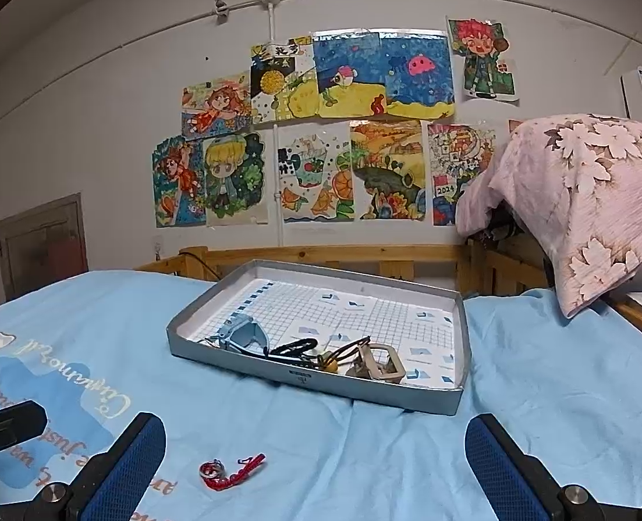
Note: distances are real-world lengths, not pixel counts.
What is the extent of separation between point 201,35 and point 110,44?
54.4 centimetres

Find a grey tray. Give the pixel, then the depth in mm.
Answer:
(368, 387), 326 mm

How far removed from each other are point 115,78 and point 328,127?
41.89 inches

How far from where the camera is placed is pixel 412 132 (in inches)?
46.99

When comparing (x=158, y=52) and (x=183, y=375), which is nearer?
(x=183, y=375)

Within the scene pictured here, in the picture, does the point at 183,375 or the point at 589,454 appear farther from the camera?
the point at 183,375

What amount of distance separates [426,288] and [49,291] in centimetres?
65.7

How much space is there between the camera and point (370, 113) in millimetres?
1206

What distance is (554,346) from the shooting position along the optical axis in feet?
1.146

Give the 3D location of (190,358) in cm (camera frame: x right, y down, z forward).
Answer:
(-15.8, 11.5, 39.8)

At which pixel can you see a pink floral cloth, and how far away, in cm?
[601,201], 41.4 cm

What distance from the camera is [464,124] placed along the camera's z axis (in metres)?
1.159

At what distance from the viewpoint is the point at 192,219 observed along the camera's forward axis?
1371mm

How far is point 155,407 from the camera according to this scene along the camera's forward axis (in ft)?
1.038

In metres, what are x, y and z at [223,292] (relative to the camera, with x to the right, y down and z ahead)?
(-0.149, 0.047, 0.530)

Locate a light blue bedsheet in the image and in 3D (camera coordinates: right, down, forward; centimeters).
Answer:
(426, 503), at (7.1, 15.4, 18.5)

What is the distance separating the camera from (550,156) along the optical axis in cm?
53.2

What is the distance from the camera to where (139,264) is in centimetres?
144.7

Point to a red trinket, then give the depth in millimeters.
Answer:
(233,479), 224 millimeters

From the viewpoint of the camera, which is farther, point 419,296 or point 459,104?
point 459,104

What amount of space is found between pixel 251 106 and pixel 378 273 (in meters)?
0.790
